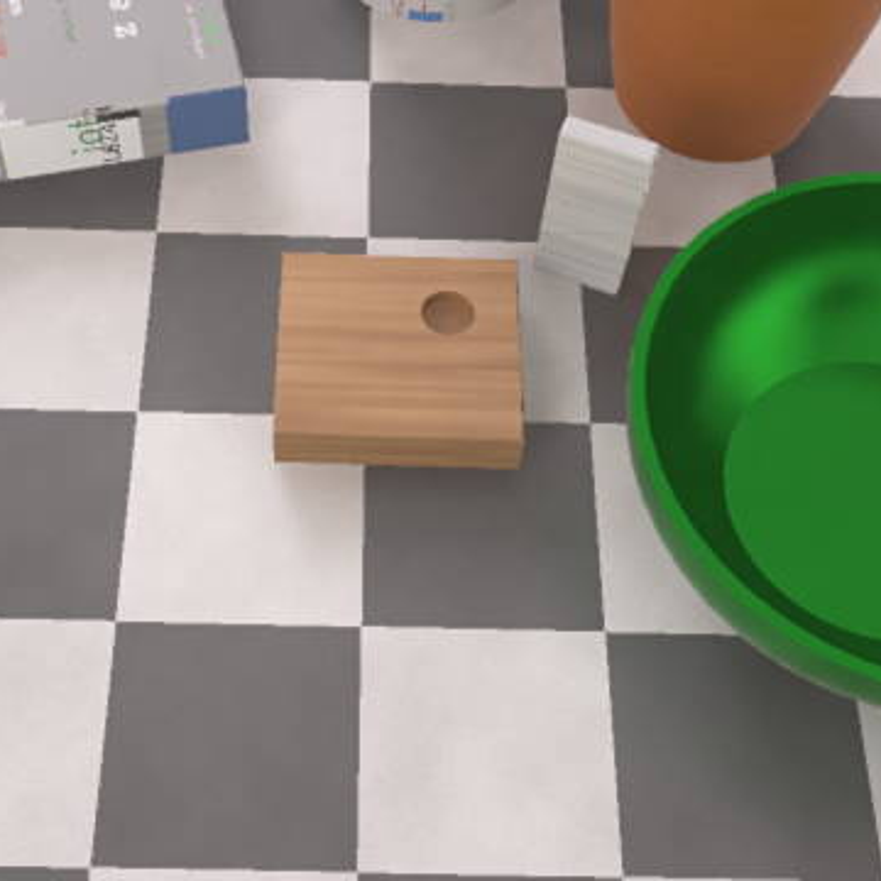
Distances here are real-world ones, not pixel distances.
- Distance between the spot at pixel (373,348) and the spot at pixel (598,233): 65 mm
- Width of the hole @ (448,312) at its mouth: 14 mm
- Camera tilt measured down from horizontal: 59°
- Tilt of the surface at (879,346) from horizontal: 31°
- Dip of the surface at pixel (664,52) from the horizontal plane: 83°
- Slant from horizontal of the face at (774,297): 45°
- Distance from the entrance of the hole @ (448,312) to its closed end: 4 mm
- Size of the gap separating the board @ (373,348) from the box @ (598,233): 9 mm
